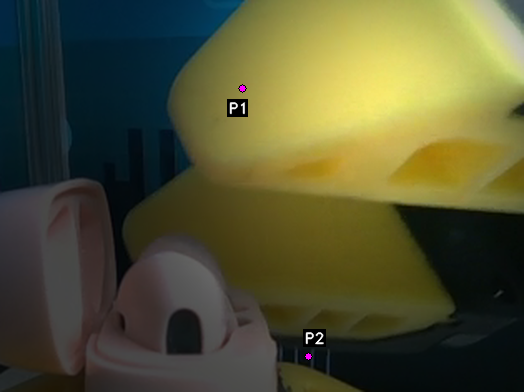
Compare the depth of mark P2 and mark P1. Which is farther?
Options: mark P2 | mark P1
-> mark P2
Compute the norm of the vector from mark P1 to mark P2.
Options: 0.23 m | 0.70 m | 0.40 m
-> 0.70 m
